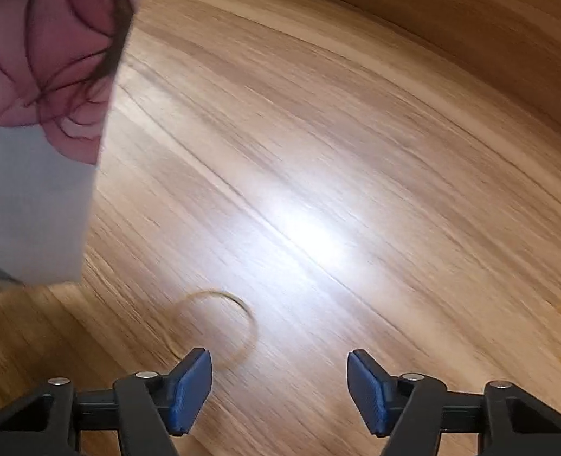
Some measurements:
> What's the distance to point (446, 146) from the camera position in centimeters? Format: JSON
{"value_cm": 29.6}
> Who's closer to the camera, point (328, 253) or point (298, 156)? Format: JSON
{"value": "point (328, 253)"}
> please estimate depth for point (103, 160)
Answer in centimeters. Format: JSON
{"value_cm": 27.7}
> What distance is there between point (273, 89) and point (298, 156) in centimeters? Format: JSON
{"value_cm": 7.7}
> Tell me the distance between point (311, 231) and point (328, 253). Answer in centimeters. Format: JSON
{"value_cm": 1.8}
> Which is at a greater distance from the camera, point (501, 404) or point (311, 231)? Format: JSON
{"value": "point (311, 231)"}
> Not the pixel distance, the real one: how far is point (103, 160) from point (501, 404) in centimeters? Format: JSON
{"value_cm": 28.7}
